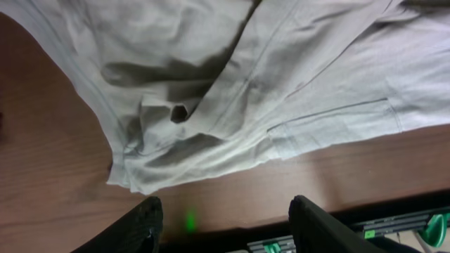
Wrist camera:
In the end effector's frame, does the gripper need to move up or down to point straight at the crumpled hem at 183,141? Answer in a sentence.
It's down in the gripper's frame.
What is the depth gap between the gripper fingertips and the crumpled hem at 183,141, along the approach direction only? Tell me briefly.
4.4 in along the approach axis.
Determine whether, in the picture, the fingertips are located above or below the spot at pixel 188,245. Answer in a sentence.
The fingertips appear above the spot at pixel 188,245 in the picture.
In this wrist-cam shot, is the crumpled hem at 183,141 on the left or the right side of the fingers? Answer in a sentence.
For the crumpled hem at 183,141, it's left.
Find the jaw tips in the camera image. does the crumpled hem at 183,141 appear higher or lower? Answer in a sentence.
In the camera image, the crumpled hem at 183,141 appears higher than the jaw tips.
